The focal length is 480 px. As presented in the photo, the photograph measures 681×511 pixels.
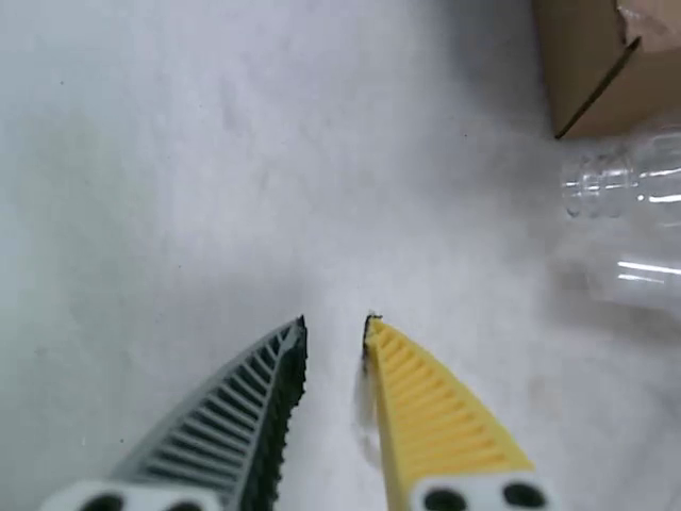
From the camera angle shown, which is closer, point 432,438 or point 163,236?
point 432,438

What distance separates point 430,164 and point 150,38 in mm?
119

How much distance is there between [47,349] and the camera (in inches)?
6.66

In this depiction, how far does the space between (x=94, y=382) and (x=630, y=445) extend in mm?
173

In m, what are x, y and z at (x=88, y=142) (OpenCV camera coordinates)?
(-0.096, -0.043, 0.182)

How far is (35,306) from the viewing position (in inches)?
6.79

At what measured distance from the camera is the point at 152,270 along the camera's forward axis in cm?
17.0

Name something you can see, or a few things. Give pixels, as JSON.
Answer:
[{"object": "clear bottle", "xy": [628, 202]}]

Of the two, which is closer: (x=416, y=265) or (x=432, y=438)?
(x=432, y=438)

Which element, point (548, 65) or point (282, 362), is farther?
point (548, 65)

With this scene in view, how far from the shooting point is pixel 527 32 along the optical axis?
0.555 ft

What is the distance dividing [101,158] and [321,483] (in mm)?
140

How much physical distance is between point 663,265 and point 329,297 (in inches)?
4.16

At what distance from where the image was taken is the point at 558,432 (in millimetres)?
146

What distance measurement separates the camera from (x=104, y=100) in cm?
18.4

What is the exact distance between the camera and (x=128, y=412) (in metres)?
0.16

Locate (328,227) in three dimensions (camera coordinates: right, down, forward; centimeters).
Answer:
(-0.5, -1.0, 16.6)

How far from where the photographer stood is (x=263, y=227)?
168 millimetres
